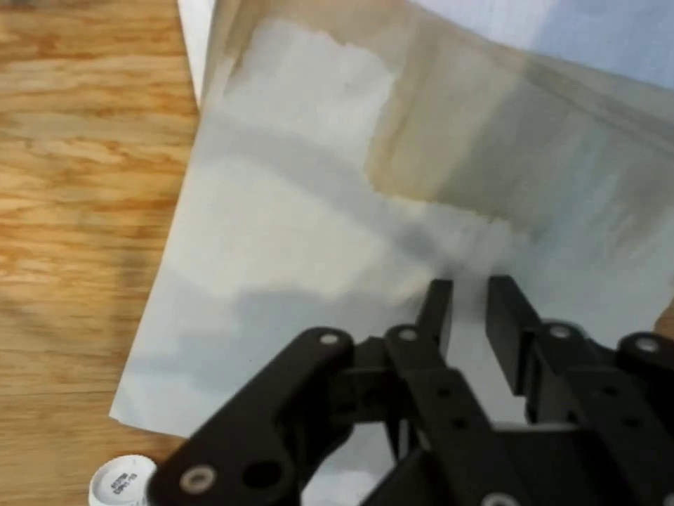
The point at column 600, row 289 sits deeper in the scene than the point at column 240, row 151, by 3.7cm.
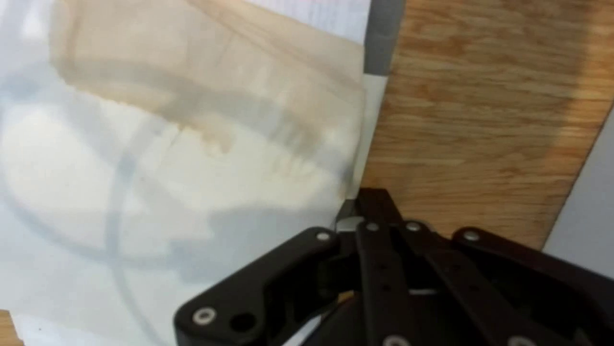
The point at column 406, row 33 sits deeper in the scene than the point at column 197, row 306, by 5.1cm.
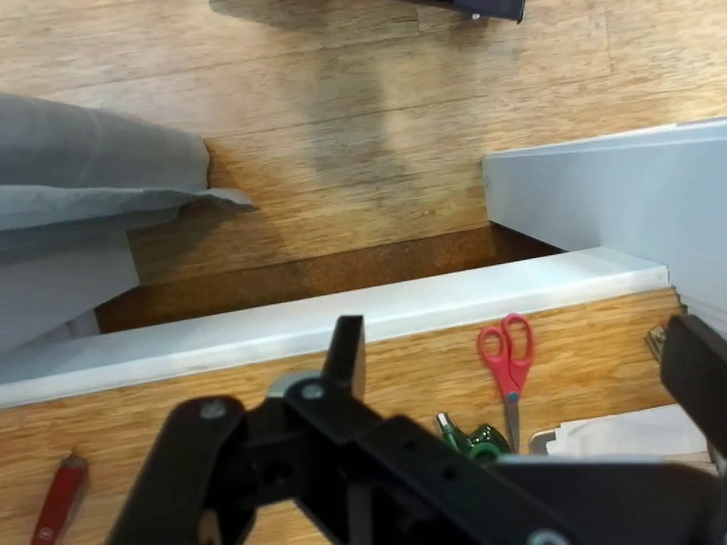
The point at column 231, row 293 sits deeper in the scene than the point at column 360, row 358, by 115.4cm.
